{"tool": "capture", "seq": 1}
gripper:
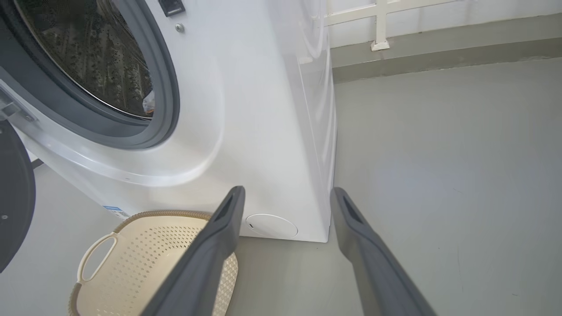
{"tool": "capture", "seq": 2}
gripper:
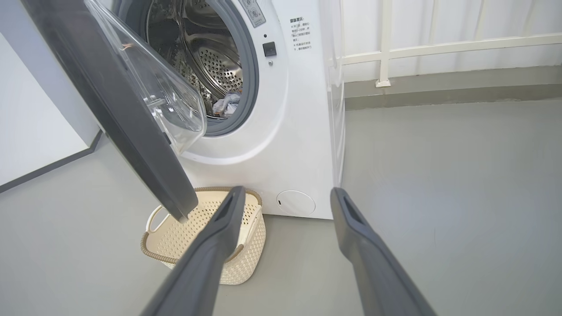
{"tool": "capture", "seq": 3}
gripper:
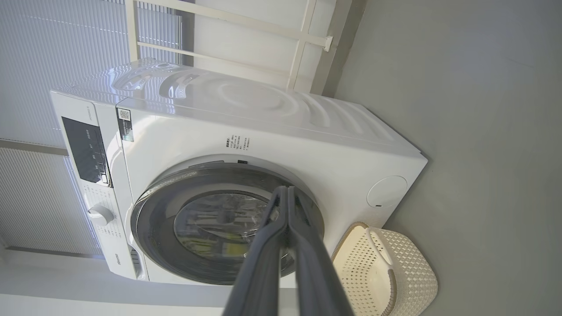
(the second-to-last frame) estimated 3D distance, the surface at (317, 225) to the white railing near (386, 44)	93.1cm
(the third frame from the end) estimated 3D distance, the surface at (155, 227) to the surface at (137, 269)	10.2cm
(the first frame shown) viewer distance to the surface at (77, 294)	37.0cm
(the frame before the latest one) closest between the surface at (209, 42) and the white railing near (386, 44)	The surface at (209, 42)
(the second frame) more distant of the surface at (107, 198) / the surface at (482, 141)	The surface at (107, 198)
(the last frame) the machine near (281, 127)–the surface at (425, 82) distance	43.8cm
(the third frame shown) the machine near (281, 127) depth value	45.1cm
